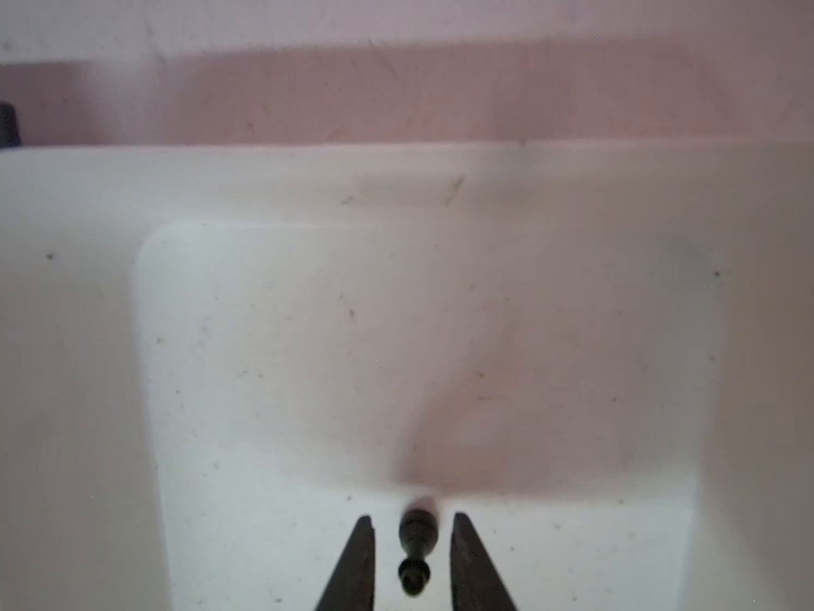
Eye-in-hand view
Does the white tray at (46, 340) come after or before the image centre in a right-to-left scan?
after
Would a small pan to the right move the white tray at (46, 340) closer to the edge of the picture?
yes
